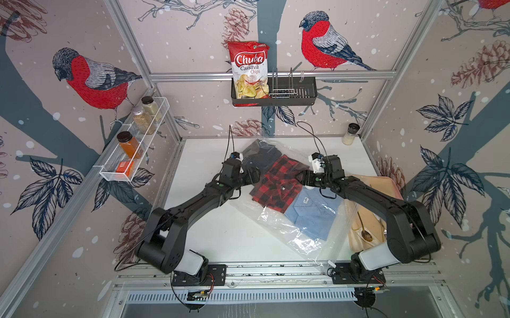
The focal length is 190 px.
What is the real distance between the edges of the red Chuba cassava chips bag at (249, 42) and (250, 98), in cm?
23.1
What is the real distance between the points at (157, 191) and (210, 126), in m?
0.49
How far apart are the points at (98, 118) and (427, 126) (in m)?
1.27
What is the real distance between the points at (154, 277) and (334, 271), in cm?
69.8
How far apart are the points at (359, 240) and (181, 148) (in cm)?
107.9
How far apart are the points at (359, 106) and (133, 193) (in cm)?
126.8
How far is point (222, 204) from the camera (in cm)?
65.4
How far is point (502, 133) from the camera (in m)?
0.56
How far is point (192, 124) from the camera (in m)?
1.22
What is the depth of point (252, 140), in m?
1.18
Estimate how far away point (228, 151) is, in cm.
70.0
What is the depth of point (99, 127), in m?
0.70
